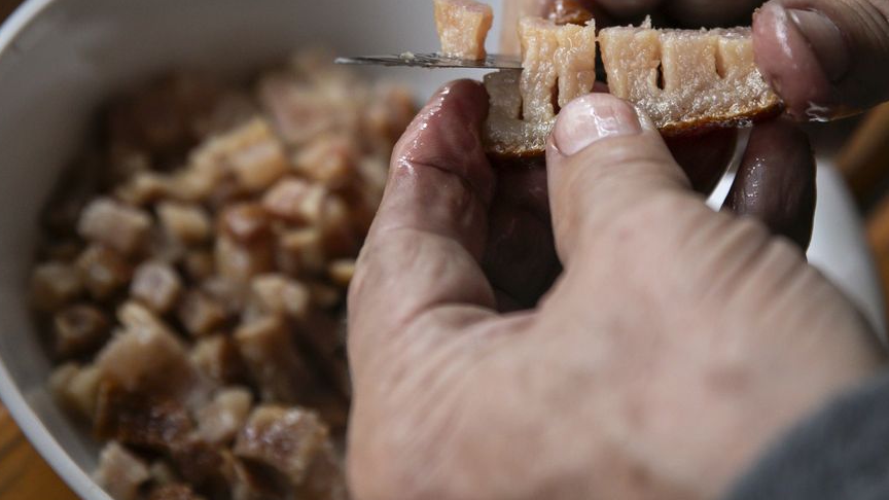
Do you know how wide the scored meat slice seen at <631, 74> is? 2.7 centimetres, roughly.
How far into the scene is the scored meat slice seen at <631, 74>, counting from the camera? Estimated at 41.1 centimetres.
